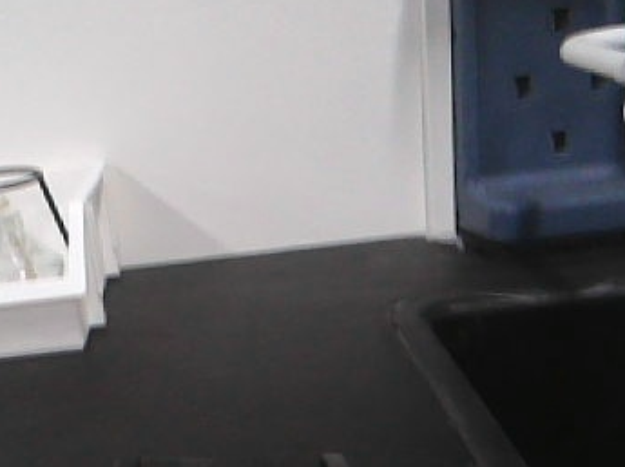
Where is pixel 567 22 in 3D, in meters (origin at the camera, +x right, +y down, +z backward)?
(0.232, -0.193, -0.868)

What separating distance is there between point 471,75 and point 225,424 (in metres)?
0.45

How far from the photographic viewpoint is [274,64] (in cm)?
87.5

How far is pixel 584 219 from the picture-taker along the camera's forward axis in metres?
0.83

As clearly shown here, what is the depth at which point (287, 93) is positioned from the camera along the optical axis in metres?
0.88

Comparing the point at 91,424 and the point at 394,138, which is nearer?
the point at 91,424

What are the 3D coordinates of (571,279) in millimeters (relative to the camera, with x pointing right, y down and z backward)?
(211, 39, -764)

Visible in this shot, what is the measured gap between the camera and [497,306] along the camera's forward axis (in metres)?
0.73

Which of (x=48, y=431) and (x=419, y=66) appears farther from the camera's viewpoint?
(x=419, y=66)

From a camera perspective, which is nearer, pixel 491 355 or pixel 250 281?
pixel 491 355

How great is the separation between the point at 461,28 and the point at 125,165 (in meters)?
0.34

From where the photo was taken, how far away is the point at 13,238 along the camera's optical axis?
29.37 inches

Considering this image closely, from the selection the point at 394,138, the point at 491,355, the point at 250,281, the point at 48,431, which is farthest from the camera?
the point at 394,138

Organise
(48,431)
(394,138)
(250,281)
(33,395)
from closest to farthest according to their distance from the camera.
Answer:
1. (48,431)
2. (33,395)
3. (250,281)
4. (394,138)

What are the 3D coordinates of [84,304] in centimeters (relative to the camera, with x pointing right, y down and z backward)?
(-18.0, 5.6, -69.3)

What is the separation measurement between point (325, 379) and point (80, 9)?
441 mm

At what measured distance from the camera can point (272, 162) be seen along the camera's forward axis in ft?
2.95

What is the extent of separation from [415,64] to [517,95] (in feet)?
0.33

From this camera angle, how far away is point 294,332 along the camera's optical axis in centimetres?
70.5

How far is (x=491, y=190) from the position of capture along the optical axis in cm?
87.1

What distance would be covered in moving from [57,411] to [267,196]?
0.37 m

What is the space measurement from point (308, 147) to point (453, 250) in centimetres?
17.4

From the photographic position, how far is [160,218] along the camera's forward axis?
901mm
